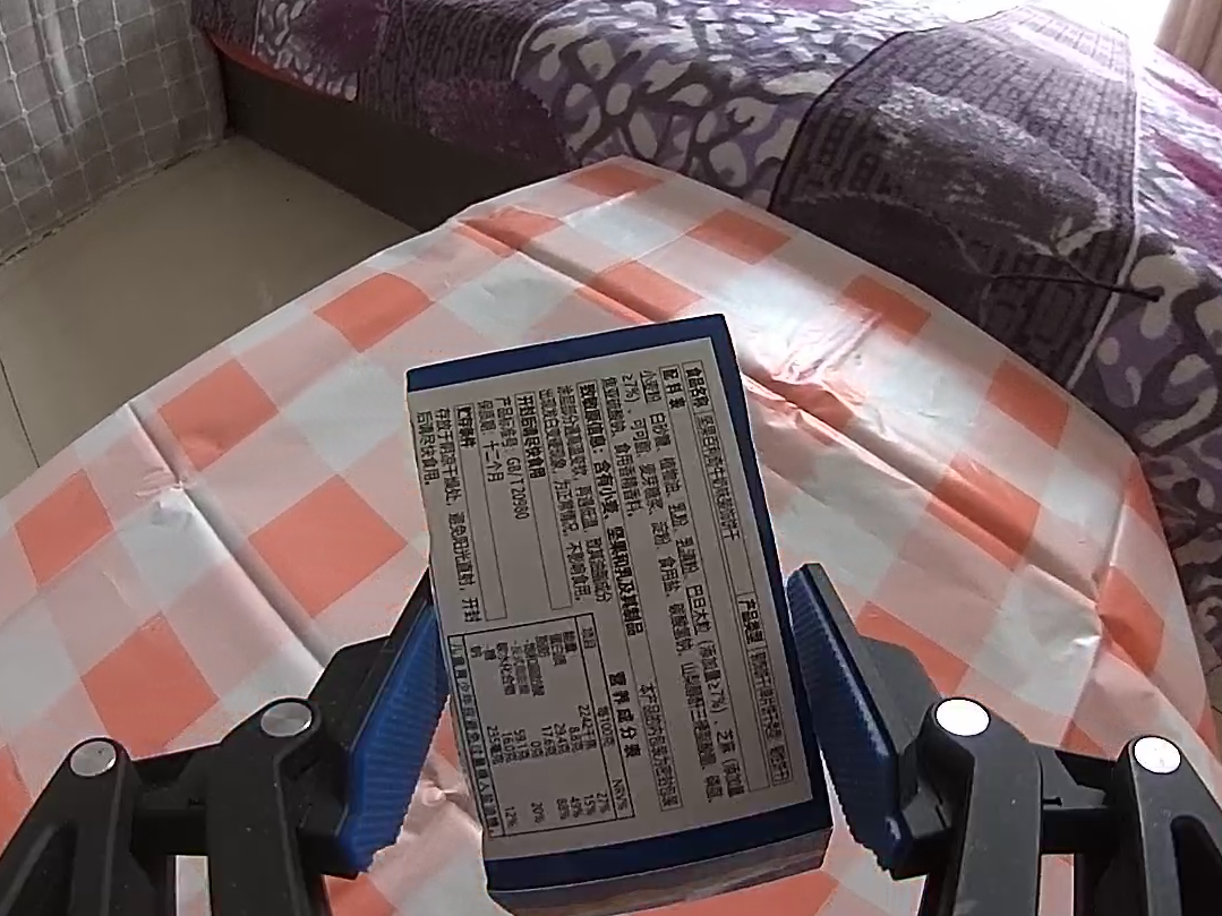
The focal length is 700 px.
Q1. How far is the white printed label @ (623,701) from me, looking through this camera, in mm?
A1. 96 millimetres

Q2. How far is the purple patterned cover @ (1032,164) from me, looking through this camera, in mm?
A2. 427 millimetres

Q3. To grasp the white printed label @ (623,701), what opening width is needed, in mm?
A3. 50 millimetres

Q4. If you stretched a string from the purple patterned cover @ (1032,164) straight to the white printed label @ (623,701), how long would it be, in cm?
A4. 49.9 centimetres

